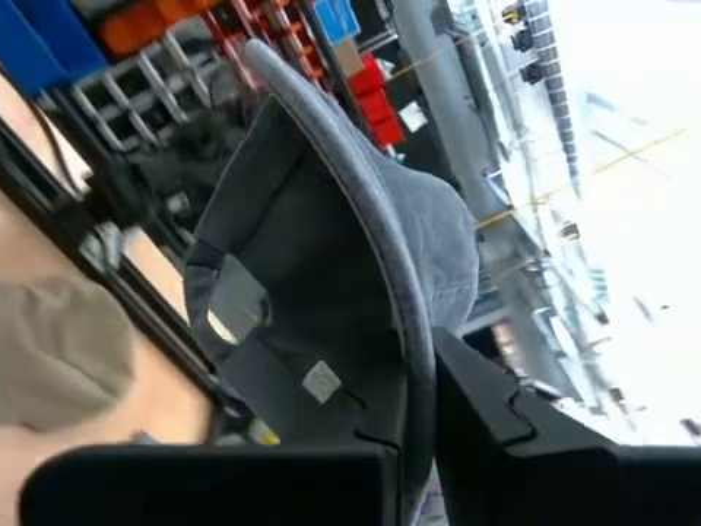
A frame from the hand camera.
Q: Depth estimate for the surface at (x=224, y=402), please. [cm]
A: Estimated at 82 cm.
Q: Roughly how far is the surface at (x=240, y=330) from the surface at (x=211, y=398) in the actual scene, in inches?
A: Straight line: 29 in.
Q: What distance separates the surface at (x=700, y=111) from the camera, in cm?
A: Around 304 cm.
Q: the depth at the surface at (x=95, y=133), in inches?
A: Approximately 86 in.
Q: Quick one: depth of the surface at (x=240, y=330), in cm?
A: Estimated at 13 cm.
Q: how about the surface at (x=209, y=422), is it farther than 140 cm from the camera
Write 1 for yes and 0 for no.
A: 0
